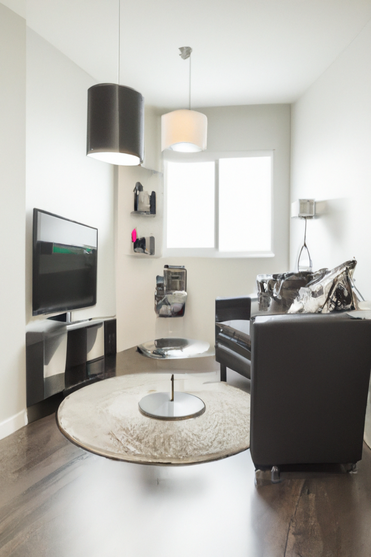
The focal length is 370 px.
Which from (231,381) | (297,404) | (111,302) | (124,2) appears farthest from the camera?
(111,302)

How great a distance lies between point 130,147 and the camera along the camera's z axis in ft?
6.95

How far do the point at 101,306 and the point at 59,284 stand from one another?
1079 mm

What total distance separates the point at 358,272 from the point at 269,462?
1622 millimetres

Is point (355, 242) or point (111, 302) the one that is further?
point (111, 302)

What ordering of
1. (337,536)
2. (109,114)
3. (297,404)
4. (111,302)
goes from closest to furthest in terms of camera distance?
1. (337,536)
2. (297,404)
3. (109,114)
4. (111,302)

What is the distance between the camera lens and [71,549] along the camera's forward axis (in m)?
1.28

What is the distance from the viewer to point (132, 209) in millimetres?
4234

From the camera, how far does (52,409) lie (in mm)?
2547

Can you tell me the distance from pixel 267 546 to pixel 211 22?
3.15 meters

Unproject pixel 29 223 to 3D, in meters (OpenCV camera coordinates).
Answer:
(-1.10, -0.39, 2.60)

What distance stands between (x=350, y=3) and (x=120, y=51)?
1785 mm

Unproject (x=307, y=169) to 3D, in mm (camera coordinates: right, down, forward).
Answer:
(1262, -1121, 3822)

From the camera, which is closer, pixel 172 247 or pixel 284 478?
pixel 284 478

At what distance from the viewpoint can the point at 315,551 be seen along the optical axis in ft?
4.25

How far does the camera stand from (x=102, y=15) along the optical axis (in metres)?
2.63

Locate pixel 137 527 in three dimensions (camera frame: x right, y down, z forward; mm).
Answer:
(-179, 935, 1392)

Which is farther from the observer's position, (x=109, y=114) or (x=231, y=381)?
(x=231, y=381)

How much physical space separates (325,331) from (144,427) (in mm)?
1186

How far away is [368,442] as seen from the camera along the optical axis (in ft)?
6.94

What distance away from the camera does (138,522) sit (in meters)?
1.42

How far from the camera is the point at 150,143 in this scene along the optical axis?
436 cm

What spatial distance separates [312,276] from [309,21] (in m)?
1.91
